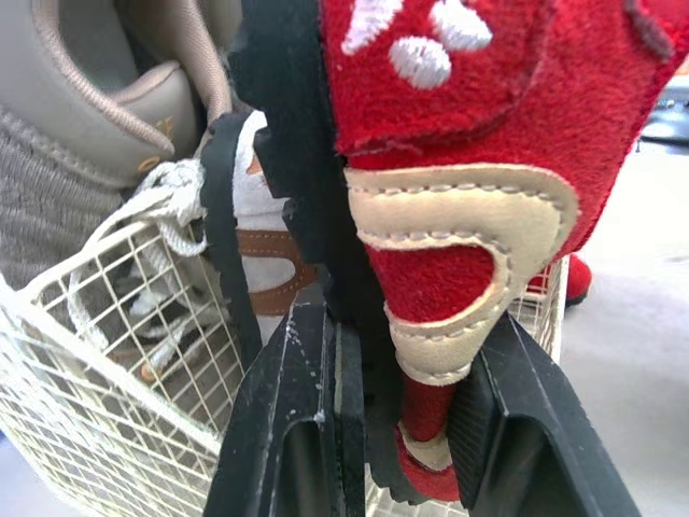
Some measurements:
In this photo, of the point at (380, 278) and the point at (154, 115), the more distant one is the point at (154, 115).
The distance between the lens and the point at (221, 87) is 15.2 centimeters.
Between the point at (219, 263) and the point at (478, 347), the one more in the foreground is the point at (478, 347).
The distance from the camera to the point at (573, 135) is 5.3 centimeters.
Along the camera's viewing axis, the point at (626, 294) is 34.6 centimeters out.
